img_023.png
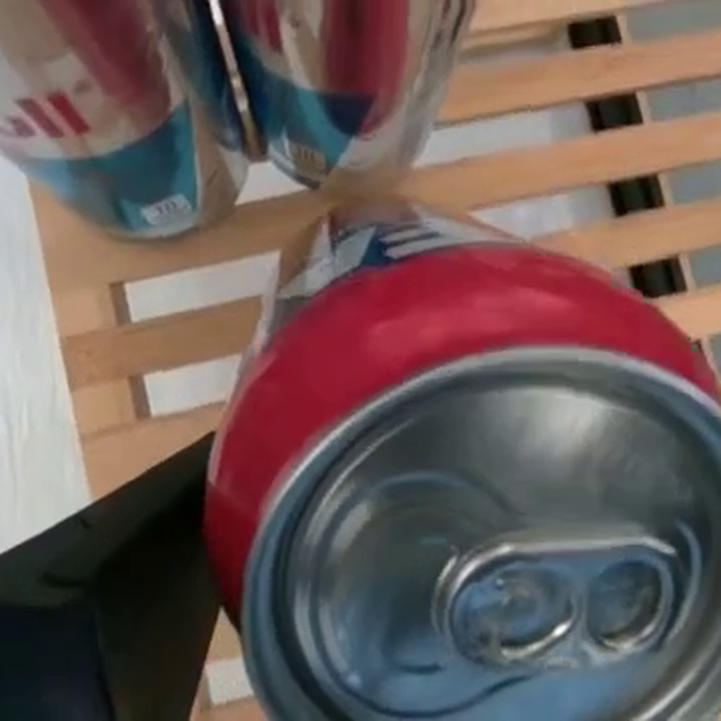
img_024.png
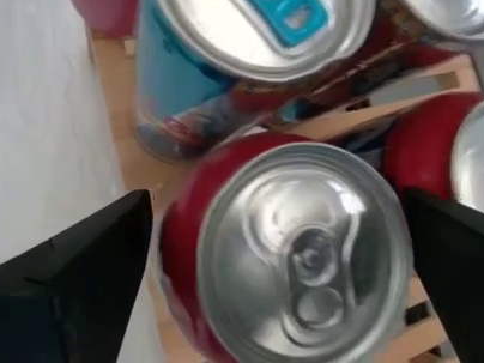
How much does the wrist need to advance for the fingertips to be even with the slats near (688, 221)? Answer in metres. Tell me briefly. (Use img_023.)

Estimated 0.107 m.

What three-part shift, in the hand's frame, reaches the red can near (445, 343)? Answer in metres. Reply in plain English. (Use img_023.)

0.004 m to the left, 0.034 m up and 0.033 m back, relative to the hand.

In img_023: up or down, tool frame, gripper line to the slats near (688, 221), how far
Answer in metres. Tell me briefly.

Target offset 0.026 m up.

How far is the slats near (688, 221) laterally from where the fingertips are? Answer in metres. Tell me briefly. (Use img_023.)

Looks like 0.083 m to the right.

